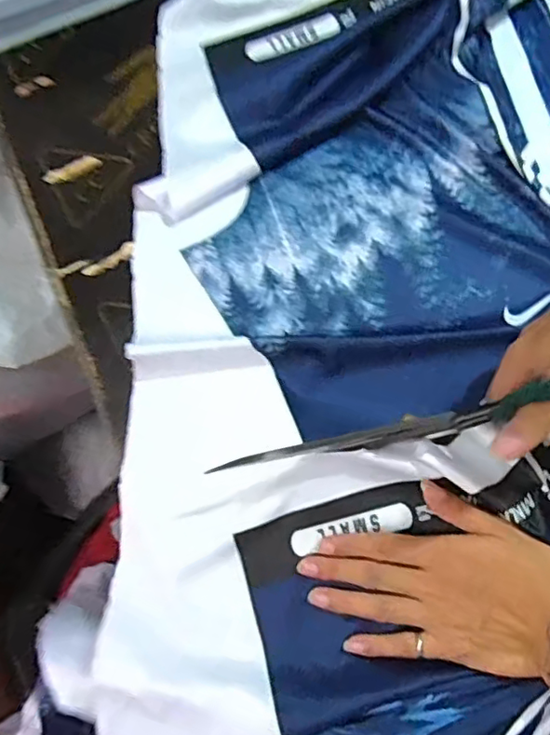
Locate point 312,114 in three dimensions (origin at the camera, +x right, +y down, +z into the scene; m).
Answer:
(0.035, -0.230, 0.537)

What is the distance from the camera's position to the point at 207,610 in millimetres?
452

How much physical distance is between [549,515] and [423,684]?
0.152m

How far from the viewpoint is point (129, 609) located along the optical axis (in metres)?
0.461

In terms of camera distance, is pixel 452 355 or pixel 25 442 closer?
pixel 452 355

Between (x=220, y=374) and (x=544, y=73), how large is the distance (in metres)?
0.400

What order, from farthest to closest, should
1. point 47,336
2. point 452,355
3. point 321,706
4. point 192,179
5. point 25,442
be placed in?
point 25,442 > point 47,336 > point 192,179 > point 452,355 > point 321,706

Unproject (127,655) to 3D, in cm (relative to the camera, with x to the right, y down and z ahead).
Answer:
(-10.6, 20.9, 44.9)

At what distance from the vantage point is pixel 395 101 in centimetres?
53.4

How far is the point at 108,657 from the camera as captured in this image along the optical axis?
45.0 centimetres

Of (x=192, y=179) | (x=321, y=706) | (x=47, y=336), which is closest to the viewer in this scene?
(x=321, y=706)

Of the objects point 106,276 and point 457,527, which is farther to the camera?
point 106,276

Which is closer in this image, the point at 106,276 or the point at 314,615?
the point at 314,615

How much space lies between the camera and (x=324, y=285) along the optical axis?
50.9 cm

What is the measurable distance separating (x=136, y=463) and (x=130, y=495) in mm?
25

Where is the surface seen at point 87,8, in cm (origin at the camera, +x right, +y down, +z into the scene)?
(-18.0, -34.6, 58.4)

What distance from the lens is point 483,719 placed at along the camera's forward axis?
41.3cm

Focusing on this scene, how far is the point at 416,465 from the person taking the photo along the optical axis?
441mm

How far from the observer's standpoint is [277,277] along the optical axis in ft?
1.688

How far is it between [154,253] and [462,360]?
281mm

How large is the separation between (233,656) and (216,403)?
7.45 inches

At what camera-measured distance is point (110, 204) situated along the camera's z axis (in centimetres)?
55.1

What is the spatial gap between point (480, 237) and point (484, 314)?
7.1 centimetres
